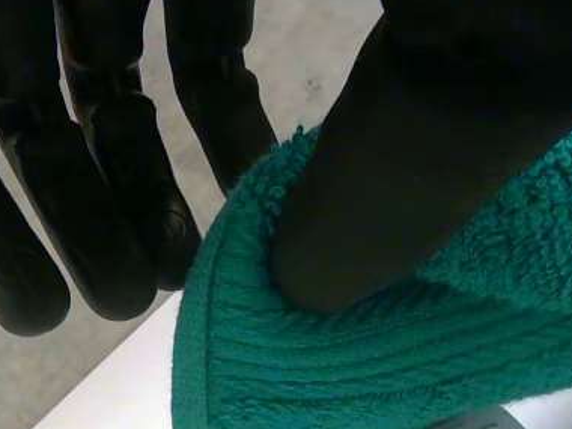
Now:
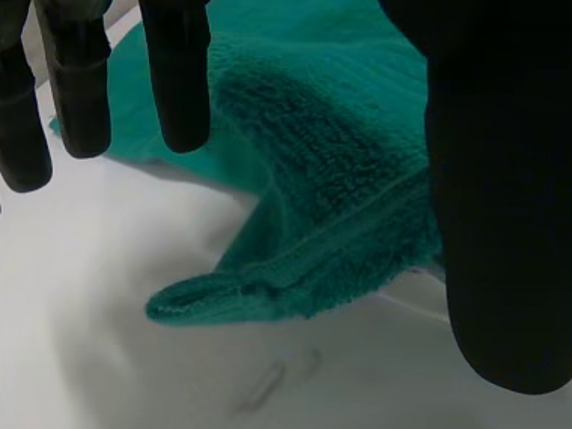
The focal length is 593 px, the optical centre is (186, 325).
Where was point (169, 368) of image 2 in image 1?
out of view
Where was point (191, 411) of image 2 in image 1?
out of view
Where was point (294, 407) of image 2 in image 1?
out of view
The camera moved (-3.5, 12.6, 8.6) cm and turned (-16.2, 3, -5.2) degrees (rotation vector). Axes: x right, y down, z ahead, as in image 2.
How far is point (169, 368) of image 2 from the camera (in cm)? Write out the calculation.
Match in image 1: out of view, so can't triangulate
Depth ≈ 17.0 cm
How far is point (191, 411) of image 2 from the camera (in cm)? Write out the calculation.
Match in image 1: out of view, so can't triangulate
Depth ≈ 15.2 cm
